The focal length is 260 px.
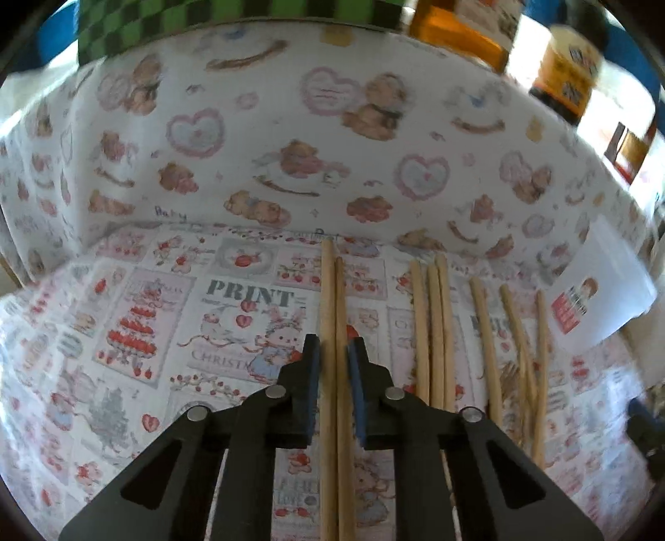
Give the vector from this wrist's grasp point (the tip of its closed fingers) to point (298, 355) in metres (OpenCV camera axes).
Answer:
(-0.016, 0.005, -0.003)

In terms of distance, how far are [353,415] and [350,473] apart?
0.095ft

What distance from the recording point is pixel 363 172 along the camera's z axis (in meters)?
0.14

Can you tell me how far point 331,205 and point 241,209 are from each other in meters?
0.06

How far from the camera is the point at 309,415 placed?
71 millimetres

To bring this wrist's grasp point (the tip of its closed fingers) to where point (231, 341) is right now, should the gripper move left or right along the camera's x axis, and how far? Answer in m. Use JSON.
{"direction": "left", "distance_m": 0.052}

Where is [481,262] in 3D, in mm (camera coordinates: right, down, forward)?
(135, -14, 199)

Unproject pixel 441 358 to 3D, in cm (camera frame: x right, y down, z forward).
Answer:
(6.4, 4.6, 13.2)

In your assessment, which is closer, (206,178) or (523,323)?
(206,178)

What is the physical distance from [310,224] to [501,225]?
5.99 inches

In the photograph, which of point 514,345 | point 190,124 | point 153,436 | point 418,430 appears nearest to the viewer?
point 418,430

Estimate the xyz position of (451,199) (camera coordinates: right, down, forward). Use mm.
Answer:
(82, -53, 152)

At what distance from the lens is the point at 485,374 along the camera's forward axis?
13.2 cm

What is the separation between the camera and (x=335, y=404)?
0.11 metres

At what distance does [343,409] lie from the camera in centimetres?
10.8

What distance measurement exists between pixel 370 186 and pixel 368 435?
0.427ft

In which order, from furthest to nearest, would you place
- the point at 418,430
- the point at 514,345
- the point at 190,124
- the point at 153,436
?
the point at 514,345 > the point at 190,124 > the point at 153,436 > the point at 418,430

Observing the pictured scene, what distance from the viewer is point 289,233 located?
18.2 centimetres

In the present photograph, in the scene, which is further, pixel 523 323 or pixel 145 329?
pixel 523 323

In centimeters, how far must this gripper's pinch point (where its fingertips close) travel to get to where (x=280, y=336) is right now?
2.7

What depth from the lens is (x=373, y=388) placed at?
0.271ft

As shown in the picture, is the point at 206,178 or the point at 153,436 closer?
the point at 153,436

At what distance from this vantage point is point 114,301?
12.3cm

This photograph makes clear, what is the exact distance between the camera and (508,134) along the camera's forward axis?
0.11 metres

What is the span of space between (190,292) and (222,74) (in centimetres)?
12.5

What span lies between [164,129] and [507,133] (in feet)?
0.67

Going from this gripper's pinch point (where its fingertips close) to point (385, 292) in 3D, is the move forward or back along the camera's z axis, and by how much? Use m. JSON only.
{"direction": "forward", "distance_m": 0.032}
